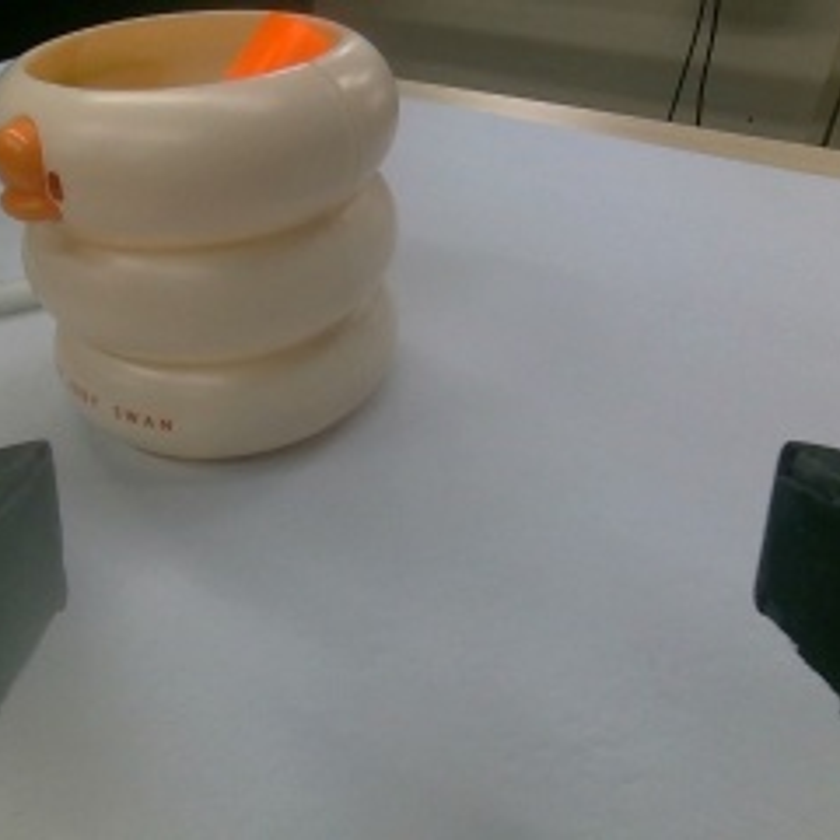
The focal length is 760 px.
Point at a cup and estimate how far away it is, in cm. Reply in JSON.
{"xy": [201, 229], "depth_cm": 16.6}
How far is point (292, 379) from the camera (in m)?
0.198
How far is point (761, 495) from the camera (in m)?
0.194
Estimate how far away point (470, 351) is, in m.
0.251
